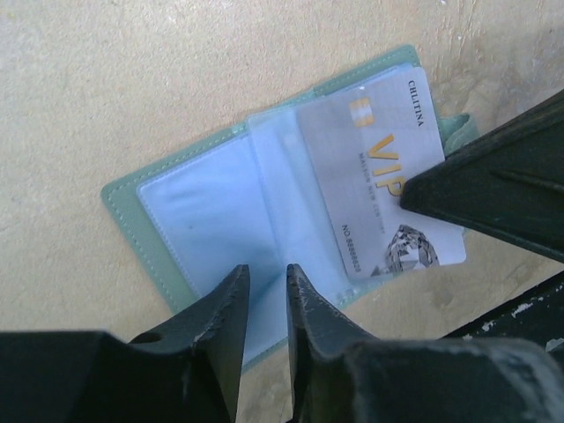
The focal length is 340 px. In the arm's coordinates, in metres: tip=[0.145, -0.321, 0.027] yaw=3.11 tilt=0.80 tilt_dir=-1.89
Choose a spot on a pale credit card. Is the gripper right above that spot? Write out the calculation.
Pale credit card: pixel (371, 136)
Where the gripper would land: (261, 266)
Offset right in the picture ≈ 0.048 m
Offset up in the picture ≈ 0.061 m
Picture right, in the arm's axes = (cos(yaw), sin(yaw)) = (cos(3.11), sin(3.11)) = (-1.000, 0.032)
Picture up, in the arm's axes = (-sin(yaw), cos(yaw)) = (-0.032, -1.000)
Move = offset right · picture right + offset up · picture up = 0.048 · (-1.000, 0.032) + 0.061 · (-0.032, -1.000) = (-0.050, -0.059) m
New position = tip + move = (0.145, -0.321) + (-0.050, -0.059) = (0.095, -0.380) m
Distance to move = √((-0.050)² + (-0.059)²) = 0.077 m
Lined up (within 0.02 m)? 0.077 ≥ 0.02, so no
